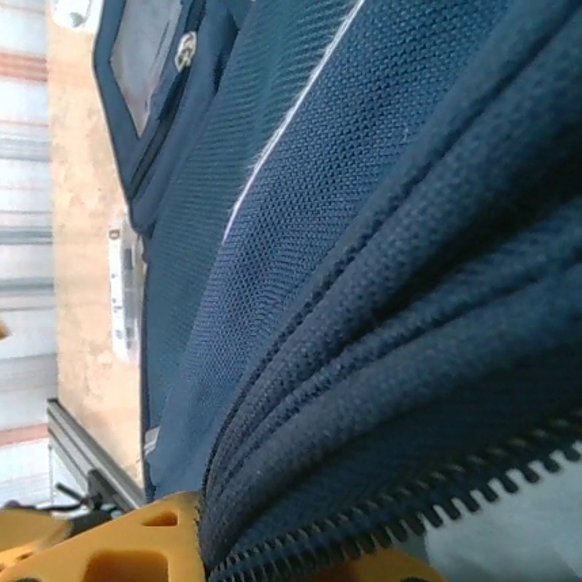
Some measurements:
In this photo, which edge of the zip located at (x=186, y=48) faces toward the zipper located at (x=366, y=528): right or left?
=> Right
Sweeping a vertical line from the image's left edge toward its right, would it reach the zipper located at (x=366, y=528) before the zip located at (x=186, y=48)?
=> No
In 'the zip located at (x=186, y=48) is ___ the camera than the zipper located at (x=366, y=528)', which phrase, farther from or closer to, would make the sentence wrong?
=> Closer to
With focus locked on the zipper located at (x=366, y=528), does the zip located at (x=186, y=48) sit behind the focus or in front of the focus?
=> Behind the focus
